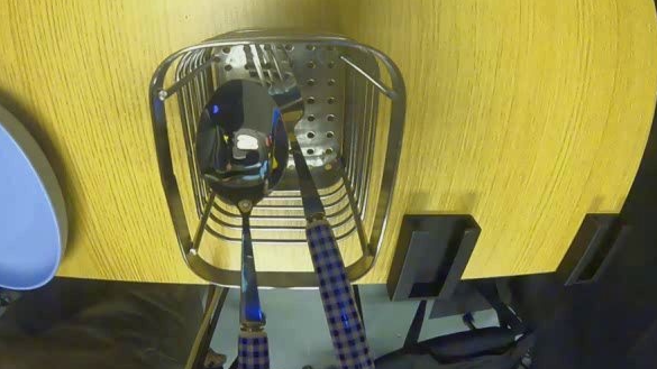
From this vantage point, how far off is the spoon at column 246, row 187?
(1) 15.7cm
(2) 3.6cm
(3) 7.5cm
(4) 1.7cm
1

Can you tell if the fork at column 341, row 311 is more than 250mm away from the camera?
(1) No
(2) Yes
1

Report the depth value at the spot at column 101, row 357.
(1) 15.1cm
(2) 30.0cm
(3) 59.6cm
2

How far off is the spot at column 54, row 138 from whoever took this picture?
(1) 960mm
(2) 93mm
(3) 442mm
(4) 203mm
4

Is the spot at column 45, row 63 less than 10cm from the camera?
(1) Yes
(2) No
2

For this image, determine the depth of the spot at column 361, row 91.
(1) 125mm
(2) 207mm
2

